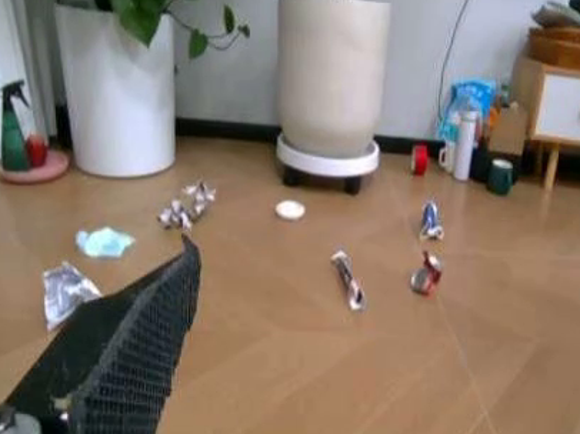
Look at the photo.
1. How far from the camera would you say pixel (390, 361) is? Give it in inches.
I'd say 37.1 in.
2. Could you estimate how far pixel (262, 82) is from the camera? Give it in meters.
Its depth is about 2.111 m.
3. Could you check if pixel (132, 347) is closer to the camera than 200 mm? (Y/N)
Y
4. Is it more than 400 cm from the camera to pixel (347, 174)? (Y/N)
N
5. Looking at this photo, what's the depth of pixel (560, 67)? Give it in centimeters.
I'd say 175.1 cm.
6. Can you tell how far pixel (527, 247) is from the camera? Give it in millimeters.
Roughly 1413 mm from the viewpoint.
